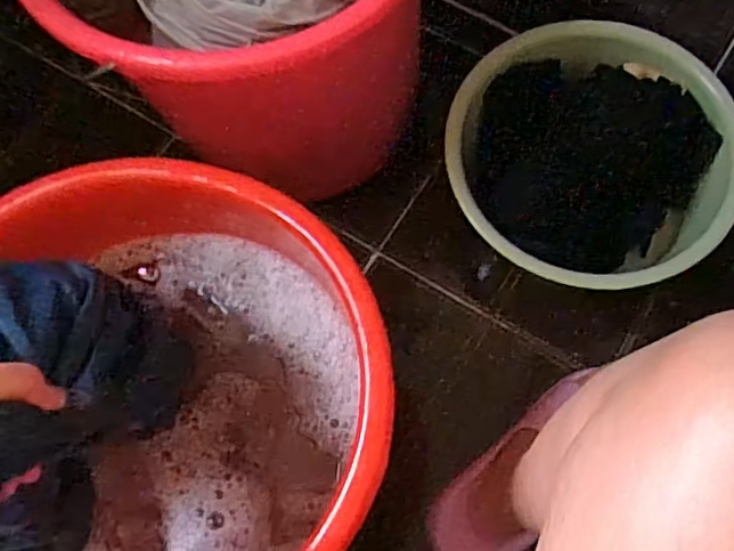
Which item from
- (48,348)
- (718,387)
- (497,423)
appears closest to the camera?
(718,387)

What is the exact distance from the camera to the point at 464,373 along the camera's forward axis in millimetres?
742

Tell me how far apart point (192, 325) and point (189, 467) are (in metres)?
0.112

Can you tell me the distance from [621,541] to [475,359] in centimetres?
47.9

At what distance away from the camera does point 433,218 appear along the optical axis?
832 mm

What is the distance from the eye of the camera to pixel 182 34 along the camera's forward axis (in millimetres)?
584

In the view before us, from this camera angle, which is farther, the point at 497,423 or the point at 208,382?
the point at 497,423

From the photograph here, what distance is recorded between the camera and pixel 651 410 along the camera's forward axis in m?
0.267

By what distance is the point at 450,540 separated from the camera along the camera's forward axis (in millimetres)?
668

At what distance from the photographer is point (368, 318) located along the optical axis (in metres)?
0.467

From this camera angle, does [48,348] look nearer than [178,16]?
Yes

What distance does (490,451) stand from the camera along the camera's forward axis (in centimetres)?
68.4

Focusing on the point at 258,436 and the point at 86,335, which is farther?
the point at 258,436

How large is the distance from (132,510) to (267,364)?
0.141m

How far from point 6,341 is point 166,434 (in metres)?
0.188

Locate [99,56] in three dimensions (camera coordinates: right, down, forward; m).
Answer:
(-0.206, -0.171, 0.562)

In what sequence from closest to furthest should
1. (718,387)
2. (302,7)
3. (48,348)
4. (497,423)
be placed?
(718,387) < (48,348) < (302,7) < (497,423)

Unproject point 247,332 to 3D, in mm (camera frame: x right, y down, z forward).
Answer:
(-95, 46, 572)

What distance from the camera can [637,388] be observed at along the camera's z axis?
0.286 meters

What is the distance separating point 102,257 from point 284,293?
0.512 feet

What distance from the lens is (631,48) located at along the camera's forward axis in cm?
71.7

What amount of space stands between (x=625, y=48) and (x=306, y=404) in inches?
20.23

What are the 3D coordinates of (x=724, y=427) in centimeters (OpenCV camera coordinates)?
(13.3, 5.7, 23.9)
